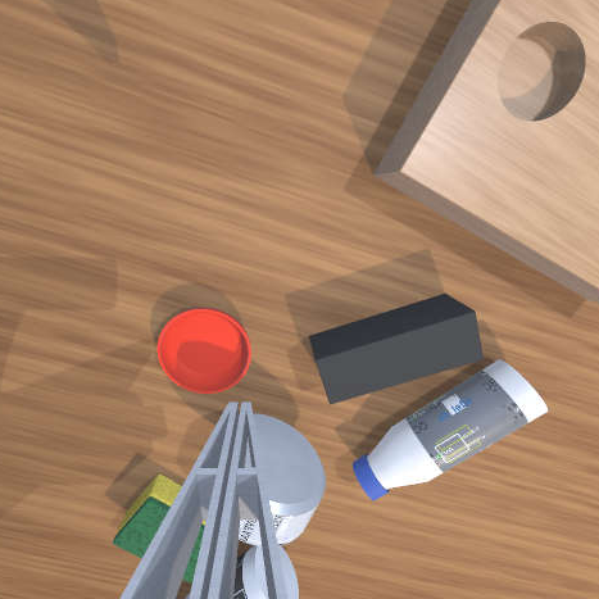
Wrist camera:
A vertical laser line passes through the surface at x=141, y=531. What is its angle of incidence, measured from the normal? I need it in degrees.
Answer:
0
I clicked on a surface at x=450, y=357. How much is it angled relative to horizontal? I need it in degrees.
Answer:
0
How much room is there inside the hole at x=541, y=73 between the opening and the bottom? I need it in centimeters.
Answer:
1.4
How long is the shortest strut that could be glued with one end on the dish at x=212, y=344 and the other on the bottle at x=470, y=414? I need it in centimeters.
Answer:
11.6
